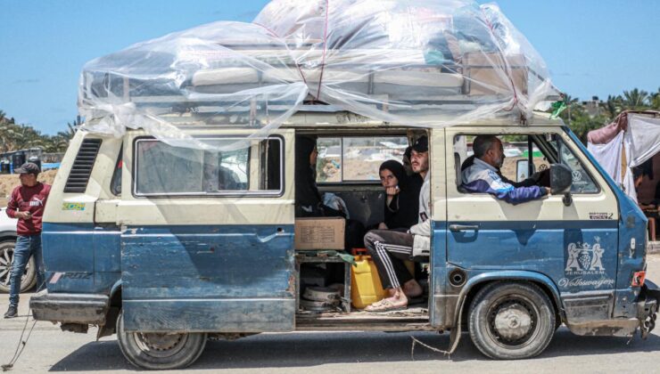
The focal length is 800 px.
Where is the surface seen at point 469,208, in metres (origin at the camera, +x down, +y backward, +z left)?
(0.18, -6.51, -1.13)

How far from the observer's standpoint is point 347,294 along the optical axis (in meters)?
6.88

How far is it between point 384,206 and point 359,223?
68 centimetres

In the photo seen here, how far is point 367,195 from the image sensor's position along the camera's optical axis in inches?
337

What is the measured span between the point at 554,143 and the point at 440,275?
1.55 meters

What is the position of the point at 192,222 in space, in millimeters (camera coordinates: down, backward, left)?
(281, -6422, 1099)

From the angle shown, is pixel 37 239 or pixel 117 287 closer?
pixel 117 287

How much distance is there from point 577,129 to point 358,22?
57.6 m

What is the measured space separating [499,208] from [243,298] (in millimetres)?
2198

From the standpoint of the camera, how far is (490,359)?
681cm

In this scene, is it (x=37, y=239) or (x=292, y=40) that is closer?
(x=292, y=40)

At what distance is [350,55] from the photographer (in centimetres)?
645

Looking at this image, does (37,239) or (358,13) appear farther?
(37,239)

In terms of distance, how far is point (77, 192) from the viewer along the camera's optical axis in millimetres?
6488

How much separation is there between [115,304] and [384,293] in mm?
2286

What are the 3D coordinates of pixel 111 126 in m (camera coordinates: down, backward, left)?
(-0.49, -6.48, 1.75)

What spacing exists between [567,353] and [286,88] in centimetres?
336

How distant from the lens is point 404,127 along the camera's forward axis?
21.7ft

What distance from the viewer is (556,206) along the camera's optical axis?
6531mm

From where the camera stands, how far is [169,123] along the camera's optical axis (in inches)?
253

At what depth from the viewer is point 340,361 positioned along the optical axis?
22.8 feet
